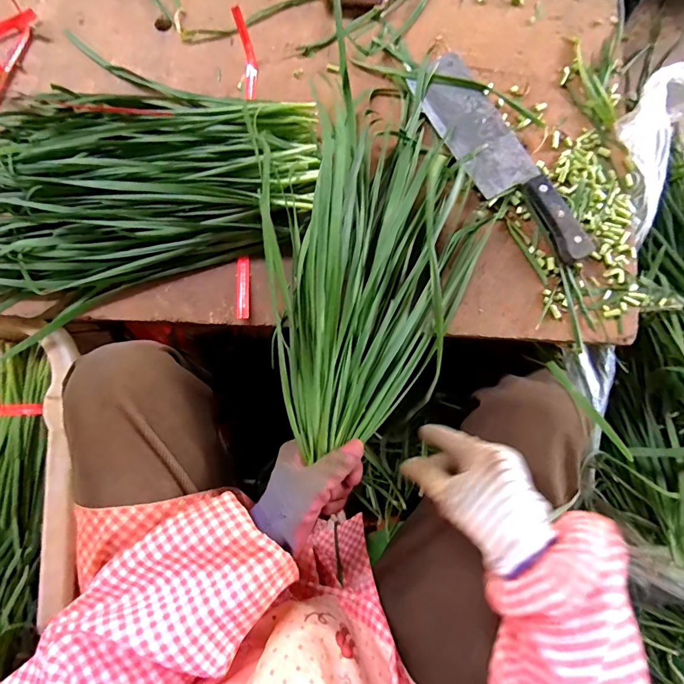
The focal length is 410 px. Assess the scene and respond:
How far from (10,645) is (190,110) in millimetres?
544

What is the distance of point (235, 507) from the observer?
0.341 m

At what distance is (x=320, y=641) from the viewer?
0.343 m

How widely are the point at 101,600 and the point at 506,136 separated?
0.579 metres

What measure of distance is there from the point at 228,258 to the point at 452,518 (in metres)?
0.325

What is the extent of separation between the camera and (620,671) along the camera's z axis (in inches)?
10.96

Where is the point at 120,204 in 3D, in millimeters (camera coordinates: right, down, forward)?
(-222, -137, 406)

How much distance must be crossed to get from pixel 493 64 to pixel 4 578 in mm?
759

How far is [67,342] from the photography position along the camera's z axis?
439mm

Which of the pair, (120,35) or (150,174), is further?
(120,35)

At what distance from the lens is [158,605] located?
0.311m

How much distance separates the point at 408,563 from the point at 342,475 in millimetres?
147

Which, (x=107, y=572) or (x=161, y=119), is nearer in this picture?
(x=107, y=572)

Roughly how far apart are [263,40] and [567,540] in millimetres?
582

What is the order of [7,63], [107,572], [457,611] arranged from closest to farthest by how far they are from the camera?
[107,572], [457,611], [7,63]

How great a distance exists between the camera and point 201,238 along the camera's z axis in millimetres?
414

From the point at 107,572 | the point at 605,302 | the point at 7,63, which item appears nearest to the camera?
the point at 107,572

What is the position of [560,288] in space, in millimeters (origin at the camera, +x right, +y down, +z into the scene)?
(228, -56, 425)

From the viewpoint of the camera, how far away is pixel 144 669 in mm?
301

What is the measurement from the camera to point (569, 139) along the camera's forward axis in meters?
0.452

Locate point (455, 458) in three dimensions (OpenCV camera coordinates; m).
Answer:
(0.105, 0.108, 0.376)

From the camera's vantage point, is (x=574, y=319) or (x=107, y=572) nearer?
(x=107, y=572)

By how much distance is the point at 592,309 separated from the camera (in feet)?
1.390
